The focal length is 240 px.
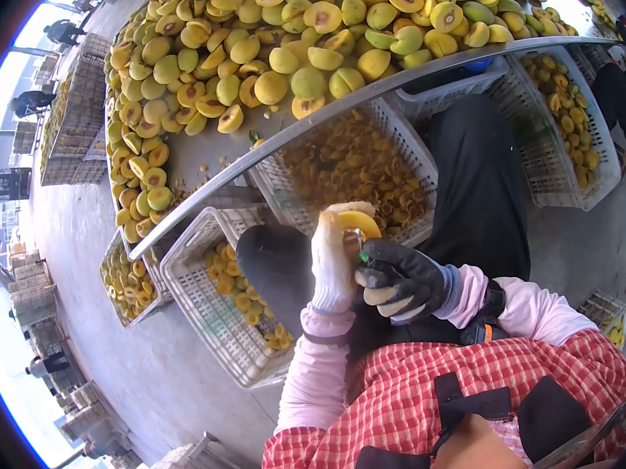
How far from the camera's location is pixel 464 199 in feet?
0.966

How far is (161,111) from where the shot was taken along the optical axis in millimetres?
395

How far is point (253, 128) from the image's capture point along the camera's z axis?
1.348 ft

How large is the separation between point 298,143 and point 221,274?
544 millimetres

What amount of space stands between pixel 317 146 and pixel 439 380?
27.78 inches

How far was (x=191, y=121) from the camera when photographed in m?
0.397

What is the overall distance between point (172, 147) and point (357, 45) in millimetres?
451

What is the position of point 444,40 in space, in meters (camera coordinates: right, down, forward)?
(0.211, -0.327, 0.257)

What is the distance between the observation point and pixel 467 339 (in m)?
0.230

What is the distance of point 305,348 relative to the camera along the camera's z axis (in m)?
0.311

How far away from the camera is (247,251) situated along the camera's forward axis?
0.486 metres

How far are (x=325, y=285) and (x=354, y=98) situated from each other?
26.8 centimetres

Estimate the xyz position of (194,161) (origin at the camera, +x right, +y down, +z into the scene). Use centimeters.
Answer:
(-25.4, -15.3, 45.2)

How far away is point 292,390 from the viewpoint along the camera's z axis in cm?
30.1

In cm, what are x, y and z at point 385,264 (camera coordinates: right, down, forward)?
(7.9, 3.3, 25.7)

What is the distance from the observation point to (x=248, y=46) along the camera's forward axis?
1.080ft
